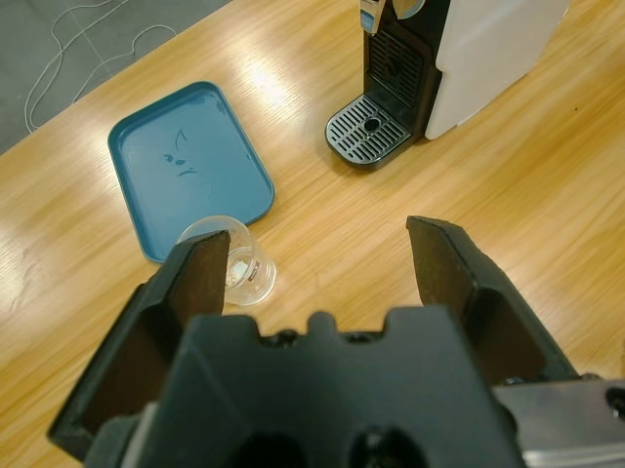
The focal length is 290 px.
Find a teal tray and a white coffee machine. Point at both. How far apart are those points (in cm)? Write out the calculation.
Teal tray: pixel (187, 166), depth ≈ 37.7 cm
White coffee machine: pixel (488, 40), depth ≈ 24.6 cm
Offset across the image ≈ 32.5 cm
Depth offset = 37.7 − 24.6 = 13.1 cm
Straight-line distance = √(offset across the image² + depth offset²) = √(32.5² + 13.1²) = 35.0 cm
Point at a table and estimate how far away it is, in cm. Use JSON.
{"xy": [322, 209], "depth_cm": 33.6}
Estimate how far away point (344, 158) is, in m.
0.33
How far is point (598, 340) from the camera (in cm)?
26.1
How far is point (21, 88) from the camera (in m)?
1.66
